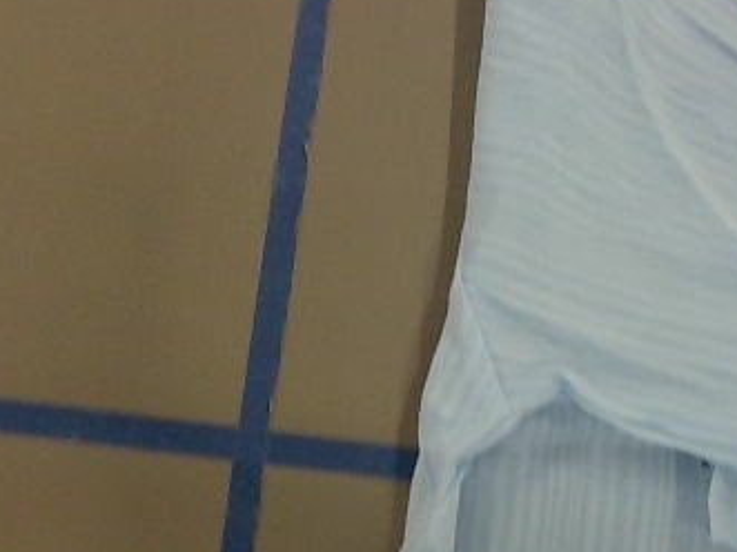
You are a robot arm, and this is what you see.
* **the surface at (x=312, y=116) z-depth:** 33.3 centimetres
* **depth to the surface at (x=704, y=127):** 34.1 centimetres
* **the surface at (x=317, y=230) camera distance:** 32.2 centimetres
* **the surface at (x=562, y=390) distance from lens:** 31.1 centimetres
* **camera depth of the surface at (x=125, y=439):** 30.0 centimetres
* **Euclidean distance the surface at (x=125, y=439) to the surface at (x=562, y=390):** 12.9 centimetres
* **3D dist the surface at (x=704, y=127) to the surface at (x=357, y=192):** 11.8 centimetres
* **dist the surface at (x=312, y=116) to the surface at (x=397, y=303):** 6.6 centimetres
